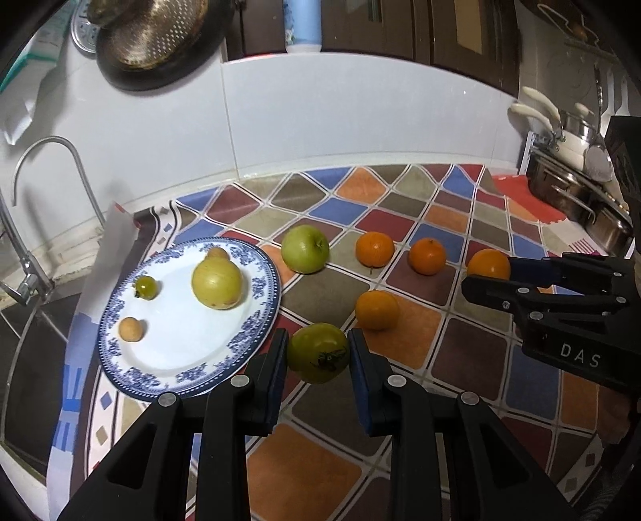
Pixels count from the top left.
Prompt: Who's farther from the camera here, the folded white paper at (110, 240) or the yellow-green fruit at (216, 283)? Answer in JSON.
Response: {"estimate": "folded white paper"}

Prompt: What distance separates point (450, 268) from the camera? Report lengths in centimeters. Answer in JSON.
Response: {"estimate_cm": 25.8}

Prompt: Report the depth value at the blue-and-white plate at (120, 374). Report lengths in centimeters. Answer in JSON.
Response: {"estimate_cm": 15.5}

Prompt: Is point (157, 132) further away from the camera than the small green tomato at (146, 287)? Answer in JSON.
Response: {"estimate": true}

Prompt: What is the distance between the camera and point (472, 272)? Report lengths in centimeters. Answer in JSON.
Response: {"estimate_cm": 14.3}

